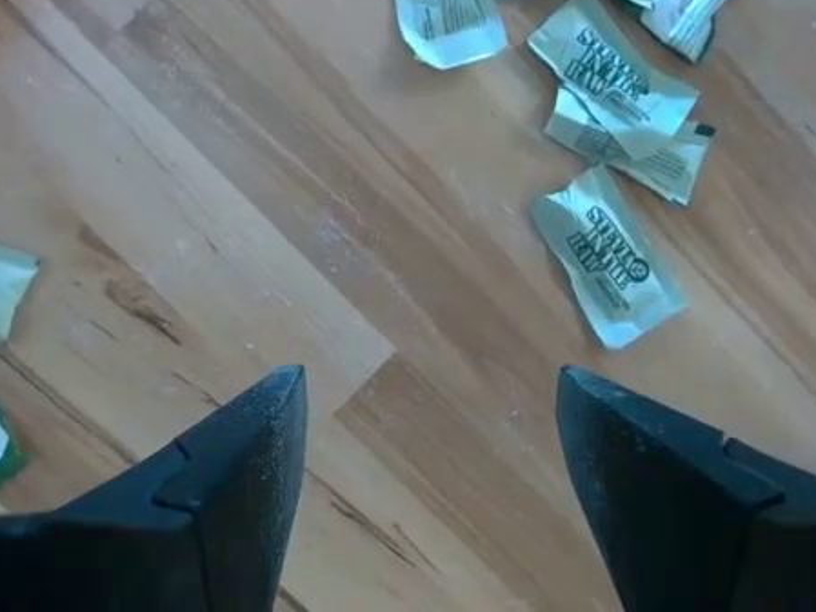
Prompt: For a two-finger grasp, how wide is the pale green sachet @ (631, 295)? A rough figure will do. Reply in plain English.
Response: The pale green sachet @ (631, 295) has a width of 30 mm.

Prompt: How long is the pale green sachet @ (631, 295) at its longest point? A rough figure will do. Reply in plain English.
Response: In real life, the pale green sachet @ (631, 295) is about 60 mm long.

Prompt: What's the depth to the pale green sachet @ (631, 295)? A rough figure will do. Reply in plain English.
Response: The pale green sachet @ (631, 295) appears at a camera distance of 214 mm.

